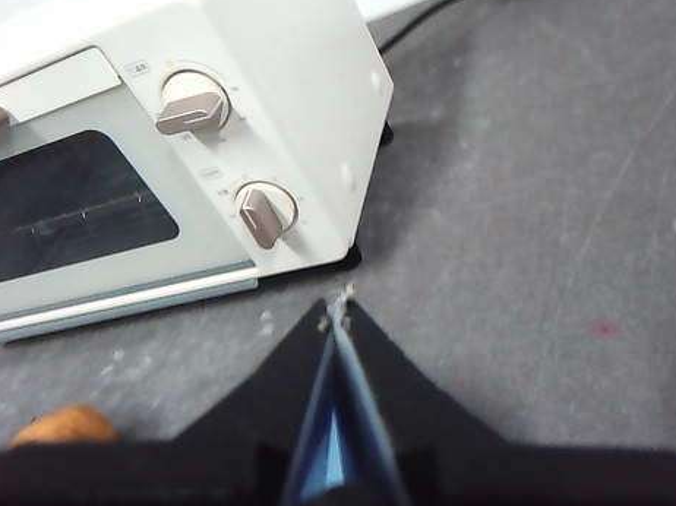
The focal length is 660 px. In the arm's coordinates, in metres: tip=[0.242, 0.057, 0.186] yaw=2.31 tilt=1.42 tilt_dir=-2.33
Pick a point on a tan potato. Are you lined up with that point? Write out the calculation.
Tan potato: pixel (78, 423)
Spot straight below the gripper: below the image
Error right in the image ≈ -0.203 m
Error up in the image ≈ 0.138 m
Image right, in the arm's axes = (cos(yaw), sin(yaw)) = (cos(2.31), sin(2.31)) = (-0.674, 0.739)
Image up, in the arm's axes = (-sin(yaw), cos(yaw)) = (-0.739, -0.674)
Move = error right · image right + error up · image up = -0.203 · (-0.674, 0.739) + 0.138 · (-0.739, -0.674) = (0.035, -0.243) m
Goal = tip + move = (0.242, 0.057) + (0.035, -0.243) = (0.277, -0.186) m
Length of the move = √(0.035² + (-0.243)²) = 0.246 m
Lined up (within 0.02 m)? 0.246 ≥ 0.02, so no
